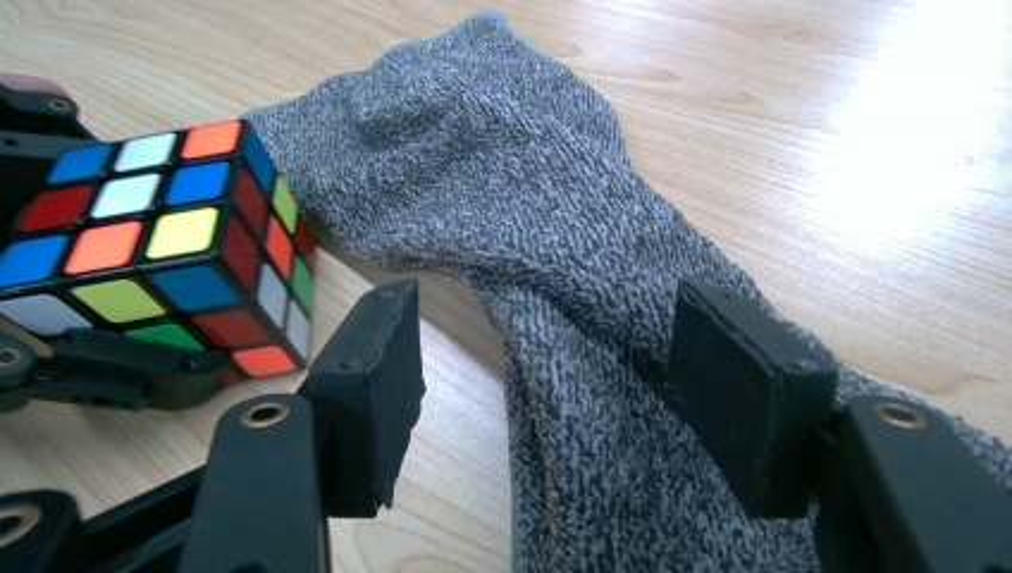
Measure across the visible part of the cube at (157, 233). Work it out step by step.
Real span ≈ 6.1 cm
Edge pixels: (157, 134), (157, 340)
Span in pixels = 340 - 134 = 206 px
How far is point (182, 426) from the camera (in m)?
0.158
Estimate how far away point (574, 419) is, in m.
0.097
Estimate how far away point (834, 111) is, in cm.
21.6
